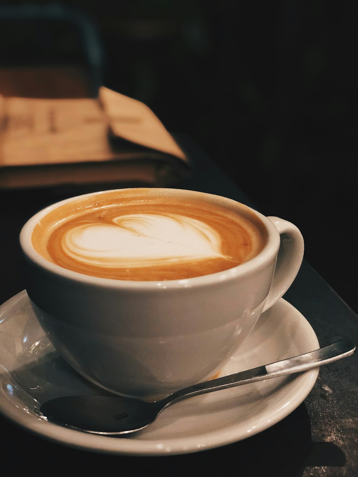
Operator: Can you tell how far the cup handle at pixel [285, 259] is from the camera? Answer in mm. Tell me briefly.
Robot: The cup handle at pixel [285, 259] is at a depth of 356 mm.
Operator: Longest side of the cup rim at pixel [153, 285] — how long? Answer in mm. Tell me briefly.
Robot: The span of the cup rim at pixel [153, 285] along its longest direction is 98 mm.
